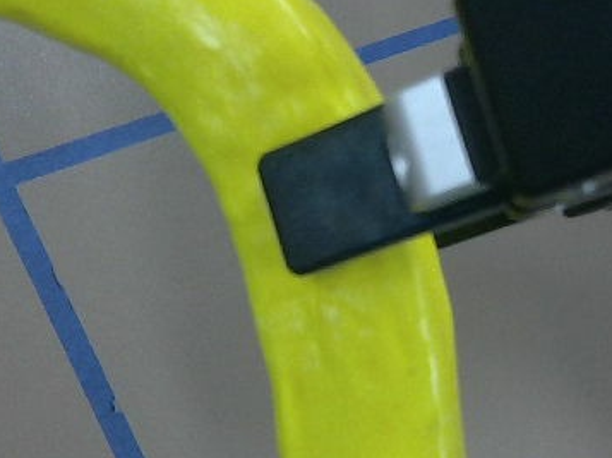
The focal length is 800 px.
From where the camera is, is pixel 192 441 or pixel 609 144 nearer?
pixel 609 144

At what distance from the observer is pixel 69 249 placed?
329mm

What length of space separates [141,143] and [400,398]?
0.246 metres

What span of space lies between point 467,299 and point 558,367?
0.066 meters

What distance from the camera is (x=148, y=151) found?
35.4 cm

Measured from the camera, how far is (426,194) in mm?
107

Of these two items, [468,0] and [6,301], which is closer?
[468,0]

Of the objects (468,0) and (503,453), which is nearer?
(468,0)

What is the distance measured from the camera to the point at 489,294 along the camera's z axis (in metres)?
0.413

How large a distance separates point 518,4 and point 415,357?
6.4 cm

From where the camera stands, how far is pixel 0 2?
158 millimetres

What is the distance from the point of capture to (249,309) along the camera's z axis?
354 mm

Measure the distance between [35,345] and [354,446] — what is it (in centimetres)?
21.3

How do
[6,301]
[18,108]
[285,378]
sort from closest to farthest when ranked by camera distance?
[285,378], [6,301], [18,108]

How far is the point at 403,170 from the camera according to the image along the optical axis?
0.110m

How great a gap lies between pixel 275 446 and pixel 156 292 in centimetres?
8.3

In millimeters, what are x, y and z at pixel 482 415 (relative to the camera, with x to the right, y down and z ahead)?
(88, 93, 391)

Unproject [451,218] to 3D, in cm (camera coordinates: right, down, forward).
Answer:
(2.0, -0.1, 11.1)

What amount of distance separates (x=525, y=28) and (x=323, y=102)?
51mm

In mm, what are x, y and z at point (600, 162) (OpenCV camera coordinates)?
(33, -7, 87)

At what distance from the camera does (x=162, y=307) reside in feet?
1.111

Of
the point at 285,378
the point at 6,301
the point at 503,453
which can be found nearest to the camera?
the point at 285,378

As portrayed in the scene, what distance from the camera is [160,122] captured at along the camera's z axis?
1.182 feet
